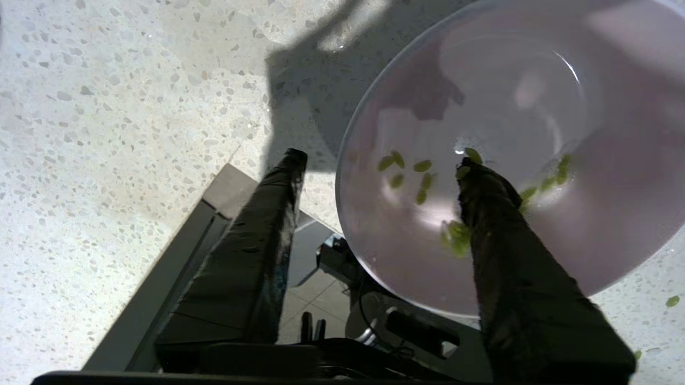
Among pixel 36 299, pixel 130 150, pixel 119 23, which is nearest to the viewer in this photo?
pixel 119 23

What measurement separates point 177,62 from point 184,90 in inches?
0.47

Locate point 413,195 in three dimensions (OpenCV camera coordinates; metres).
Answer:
(0.033, 0.001, 0.166)

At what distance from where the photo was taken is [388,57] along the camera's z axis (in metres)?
0.142

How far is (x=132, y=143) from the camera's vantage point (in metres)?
0.165

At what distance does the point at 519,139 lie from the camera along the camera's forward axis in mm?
156

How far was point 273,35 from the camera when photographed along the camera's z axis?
13.8cm

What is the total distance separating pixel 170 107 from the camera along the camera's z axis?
15.5cm

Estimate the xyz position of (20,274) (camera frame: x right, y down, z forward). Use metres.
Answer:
(-0.198, 0.050, 0.216)

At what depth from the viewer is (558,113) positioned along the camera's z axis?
0.149 metres

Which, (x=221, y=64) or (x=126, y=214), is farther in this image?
(x=126, y=214)

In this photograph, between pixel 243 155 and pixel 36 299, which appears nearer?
pixel 243 155

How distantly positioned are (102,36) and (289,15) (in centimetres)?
7.3

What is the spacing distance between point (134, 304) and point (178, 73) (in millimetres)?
164

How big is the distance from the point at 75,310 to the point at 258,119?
0.633ft

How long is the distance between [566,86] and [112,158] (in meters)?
0.204

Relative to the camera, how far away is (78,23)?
5.31 inches

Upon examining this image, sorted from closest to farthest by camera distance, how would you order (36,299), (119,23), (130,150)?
1. (119,23)
2. (130,150)
3. (36,299)

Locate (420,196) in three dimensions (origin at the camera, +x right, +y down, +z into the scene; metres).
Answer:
(0.036, 0.002, 0.167)

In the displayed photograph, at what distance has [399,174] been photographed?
160 mm

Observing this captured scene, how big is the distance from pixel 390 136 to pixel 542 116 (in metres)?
0.065

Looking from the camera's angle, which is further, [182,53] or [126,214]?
[126,214]

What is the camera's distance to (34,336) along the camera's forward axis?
0.248 meters
